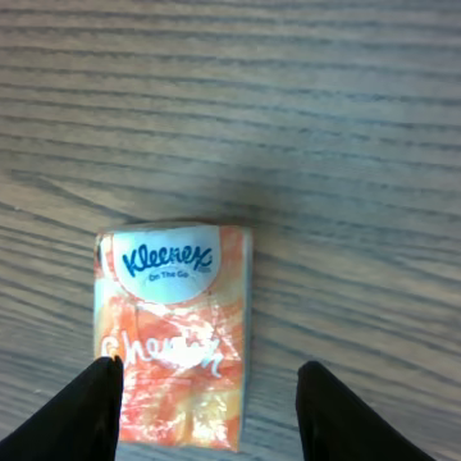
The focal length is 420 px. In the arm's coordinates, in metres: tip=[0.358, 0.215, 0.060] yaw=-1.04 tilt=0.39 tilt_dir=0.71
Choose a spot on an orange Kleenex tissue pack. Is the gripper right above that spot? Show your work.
Orange Kleenex tissue pack: pixel (172, 268)
Spot straight below the gripper: (222, 329)
Error right in the picture ≈ -0.016 m
Error up in the picture ≈ 0.021 m
Picture right, in the arm's axes = (cos(yaw), sin(yaw)) = (cos(-1.04), sin(-1.04)) = (0.506, -0.862)
Picture up, in the arm's axes = (-sin(yaw), cos(yaw)) = (0.862, 0.506)
Move = error right · picture right + error up · picture up = -0.016 · (0.506, -0.862) + 0.021 · (0.862, 0.506) = (0.010, 0.024) m
Target = tip + move = (0.358, 0.215) + (0.010, 0.024) = (0.368, 0.239) m
Length of the move = √(0.010² + 0.024²) = 0.026 m
Lined up (within 0.02 m)? 0.026 ≥ 0.02, so no
